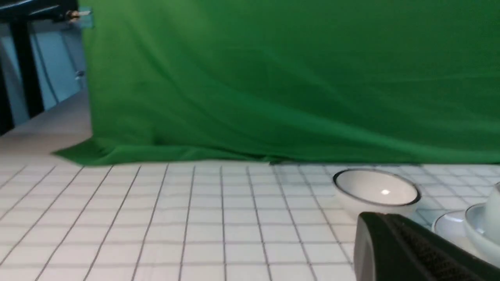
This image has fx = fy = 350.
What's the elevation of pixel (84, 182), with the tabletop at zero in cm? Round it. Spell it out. Zero centimetres
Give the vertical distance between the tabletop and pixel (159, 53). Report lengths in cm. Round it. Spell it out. Twenty centimetres
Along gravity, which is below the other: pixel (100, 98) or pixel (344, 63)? Pixel (100, 98)
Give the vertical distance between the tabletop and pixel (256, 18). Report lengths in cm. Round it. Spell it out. Twenty-six centimetres
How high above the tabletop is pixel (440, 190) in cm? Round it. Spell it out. Zero centimetres
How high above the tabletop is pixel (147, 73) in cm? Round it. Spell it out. Seventeen centimetres
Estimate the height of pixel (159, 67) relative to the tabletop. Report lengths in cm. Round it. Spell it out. Eighteen centimetres
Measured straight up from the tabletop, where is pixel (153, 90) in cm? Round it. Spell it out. Fourteen centimetres
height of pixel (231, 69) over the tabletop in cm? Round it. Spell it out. Eighteen centimetres
